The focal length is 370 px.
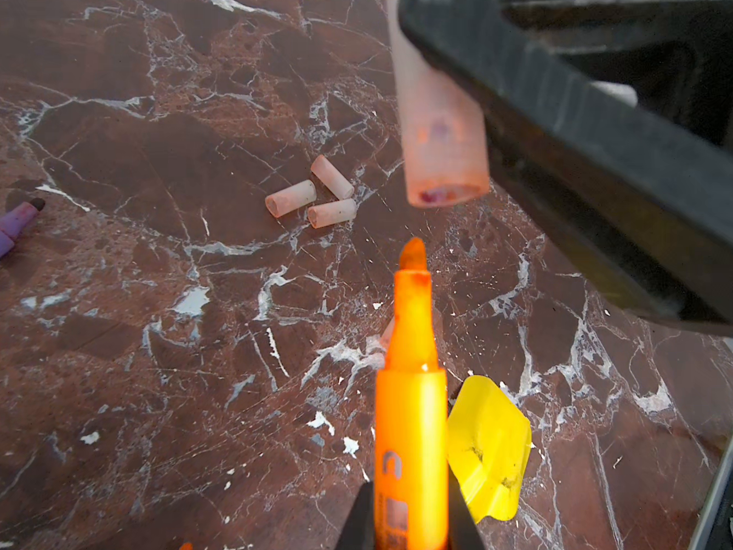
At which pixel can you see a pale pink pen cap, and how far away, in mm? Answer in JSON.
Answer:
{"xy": [437, 131], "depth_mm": 65}

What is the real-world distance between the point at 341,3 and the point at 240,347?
16.36 inches

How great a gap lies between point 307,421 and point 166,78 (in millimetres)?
264

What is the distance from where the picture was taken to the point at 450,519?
67mm

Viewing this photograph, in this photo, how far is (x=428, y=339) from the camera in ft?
0.230

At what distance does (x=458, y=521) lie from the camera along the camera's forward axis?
0.066 meters

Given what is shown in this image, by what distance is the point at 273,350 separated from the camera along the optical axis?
23.7cm

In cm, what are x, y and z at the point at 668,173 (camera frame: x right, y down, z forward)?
(4.2, -1.3, 4.7)

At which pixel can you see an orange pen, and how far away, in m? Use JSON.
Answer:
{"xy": [409, 421], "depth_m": 0.065}

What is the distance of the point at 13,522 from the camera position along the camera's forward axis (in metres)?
0.168

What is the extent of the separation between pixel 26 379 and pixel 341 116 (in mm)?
288

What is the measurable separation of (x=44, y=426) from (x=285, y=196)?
0.176 m

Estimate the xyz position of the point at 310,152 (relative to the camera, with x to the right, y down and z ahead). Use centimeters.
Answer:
(-4.5, -9.7, 32.7)

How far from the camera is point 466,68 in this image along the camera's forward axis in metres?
0.057

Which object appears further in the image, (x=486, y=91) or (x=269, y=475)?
(x=269, y=475)

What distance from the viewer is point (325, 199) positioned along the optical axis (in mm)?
309

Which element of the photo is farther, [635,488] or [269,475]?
[635,488]

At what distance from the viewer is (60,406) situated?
19.2cm

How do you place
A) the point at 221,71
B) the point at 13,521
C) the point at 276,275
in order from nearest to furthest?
the point at 13,521, the point at 276,275, the point at 221,71
